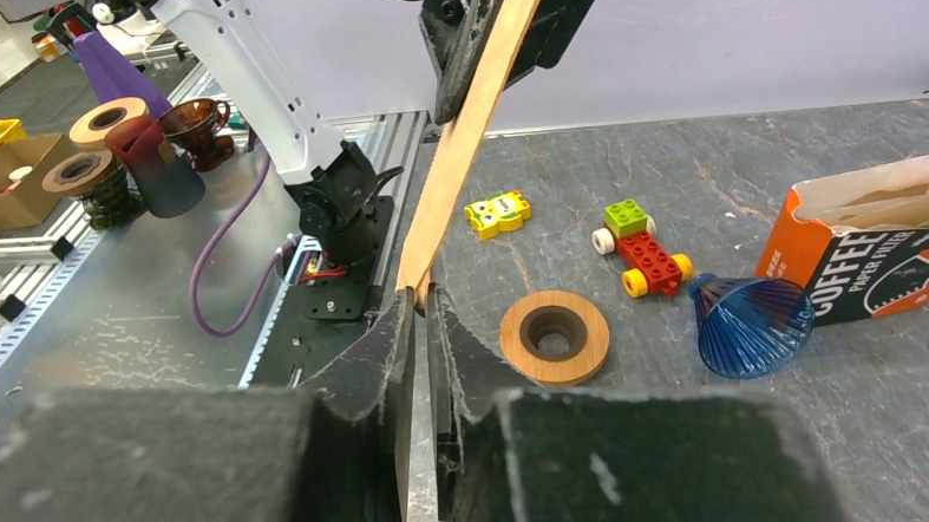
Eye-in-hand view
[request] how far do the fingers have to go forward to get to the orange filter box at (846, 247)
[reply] about 5.9 inches
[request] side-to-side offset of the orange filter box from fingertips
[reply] 12.2 inches right
